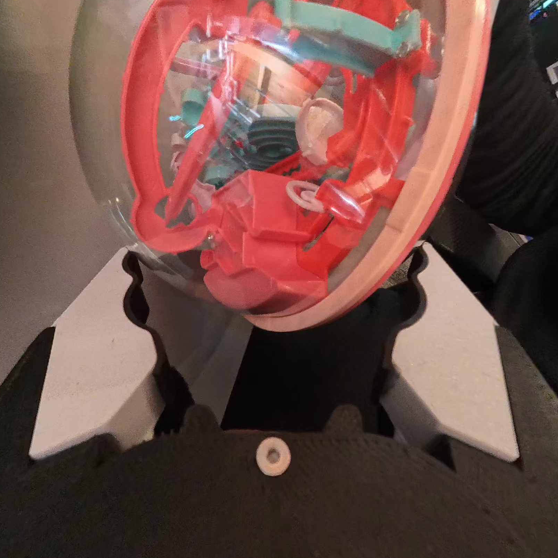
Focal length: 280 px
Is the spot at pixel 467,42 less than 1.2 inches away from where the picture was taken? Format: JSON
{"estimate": false}
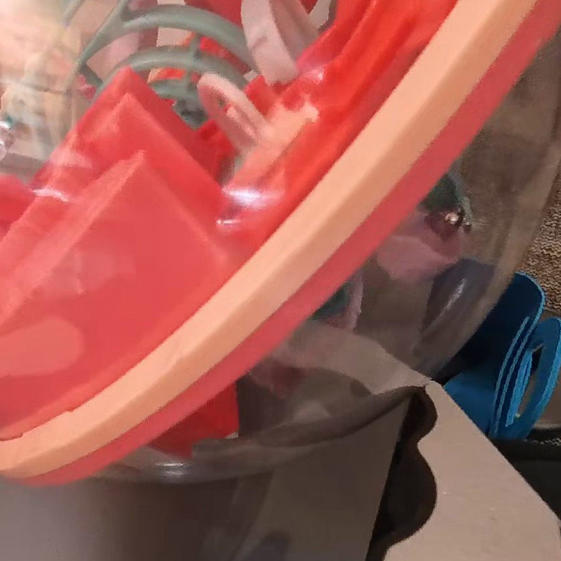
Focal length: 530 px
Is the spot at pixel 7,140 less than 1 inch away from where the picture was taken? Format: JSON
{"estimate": false}
